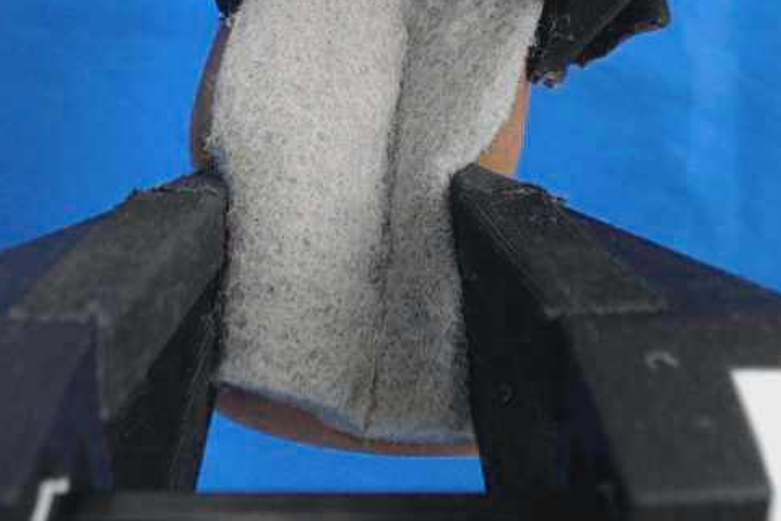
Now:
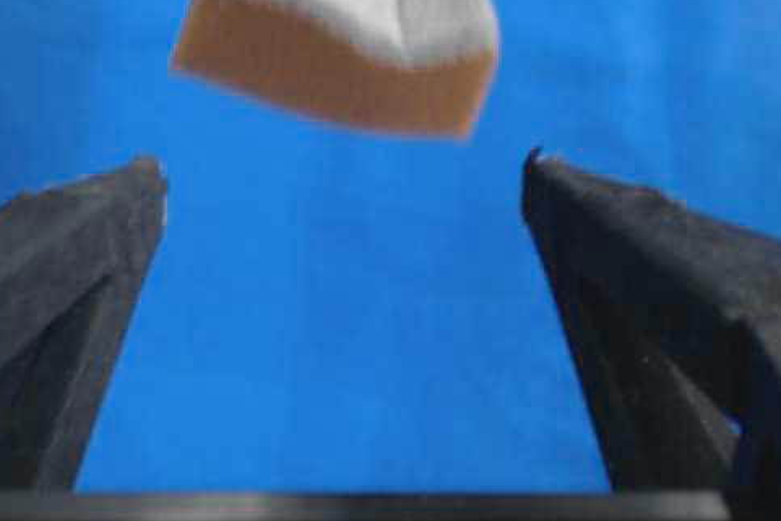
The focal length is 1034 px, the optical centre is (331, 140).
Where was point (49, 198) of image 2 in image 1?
on the gripper
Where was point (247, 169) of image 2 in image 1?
hidden
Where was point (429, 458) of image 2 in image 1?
out of view
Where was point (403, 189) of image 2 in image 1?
hidden
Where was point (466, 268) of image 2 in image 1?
hidden
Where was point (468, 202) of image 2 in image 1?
hidden
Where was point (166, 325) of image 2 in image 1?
hidden
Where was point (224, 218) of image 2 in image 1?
hidden
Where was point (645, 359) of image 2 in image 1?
on the gripper
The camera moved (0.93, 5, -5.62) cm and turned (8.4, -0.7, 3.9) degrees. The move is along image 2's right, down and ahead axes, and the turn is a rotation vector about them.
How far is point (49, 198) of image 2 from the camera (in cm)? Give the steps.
Same point in image 1: it moves with the camera, so can't triangulate
Estimated depth ≈ 13.6 cm
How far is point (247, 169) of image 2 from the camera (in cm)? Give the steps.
Same point in image 1: hidden, so can't triangulate
Estimated depth ≈ 34.2 cm
